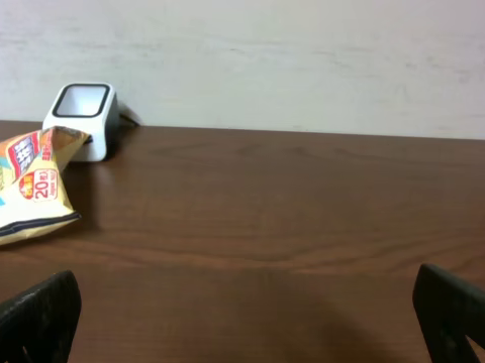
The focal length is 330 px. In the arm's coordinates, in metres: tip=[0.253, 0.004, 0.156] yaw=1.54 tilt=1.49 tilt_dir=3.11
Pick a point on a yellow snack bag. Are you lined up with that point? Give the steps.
Yellow snack bag: pixel (23, 210)
Where the gripper would land if it went straight down: below the image
Offset right in the image ≈ -0.203 m
Offset up in the image ≈ 0.184 m
Image right, in the arm's axes = (cos(yaw), sin(yaw)) = (cos(1.54), sin(1.54)) = (0.031, 1.000)
Image up, in the arm's axes = (-sin(yaw), cos(yaw)) = (-1.000, 0.031)
Move = offset right × image right + offset up × image up = -0.203 × (0.031, 1.000) + 0.184 × (-1.000, 0.031) = (-0.190, -0.197) m
New position = tip + move = (0.253, 0.004) + (-0.190, -0.197) = (0.063, -0.193) m
Distance to move = √((-0.190)² + (-0.197)²) = 0.274 m
Lined up (within 0.02 m)? 0.274 ≥ 0.02, so no
